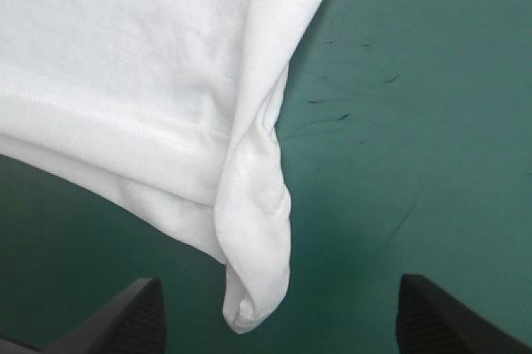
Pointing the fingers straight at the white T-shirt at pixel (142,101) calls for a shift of 7.3cm to the left and 3.4cm up.
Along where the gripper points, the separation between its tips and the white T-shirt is 14.2cm.
